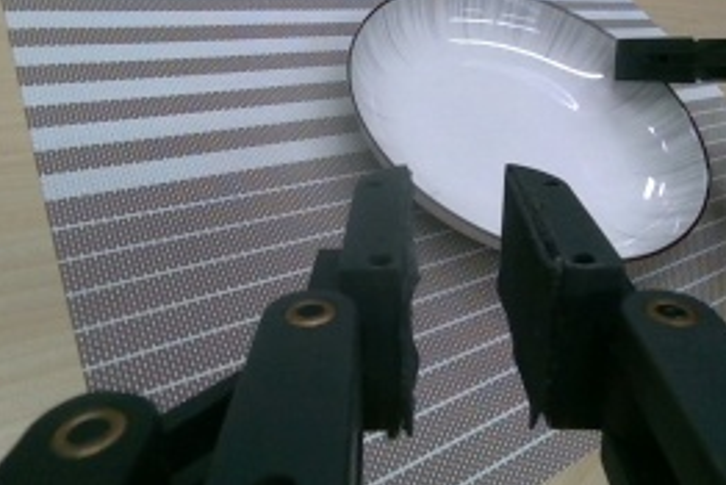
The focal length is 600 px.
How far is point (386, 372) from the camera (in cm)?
7.9
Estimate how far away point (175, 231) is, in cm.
21.5
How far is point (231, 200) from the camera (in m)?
0.23
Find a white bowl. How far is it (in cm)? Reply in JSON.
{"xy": [486, 90], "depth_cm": 33.4}
